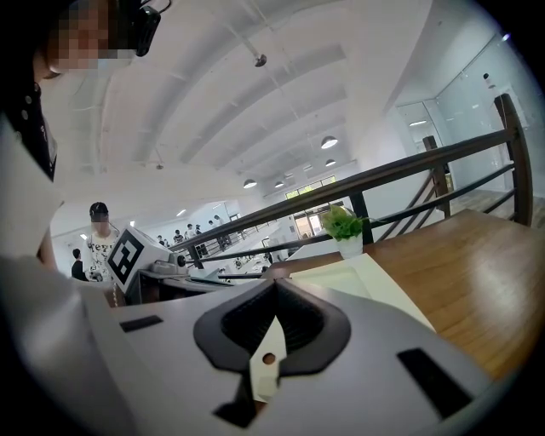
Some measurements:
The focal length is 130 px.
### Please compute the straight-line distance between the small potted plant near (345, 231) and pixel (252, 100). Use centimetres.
362.7 centimetres

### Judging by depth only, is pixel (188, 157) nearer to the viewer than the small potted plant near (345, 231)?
no

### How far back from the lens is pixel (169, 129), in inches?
85.7 inches

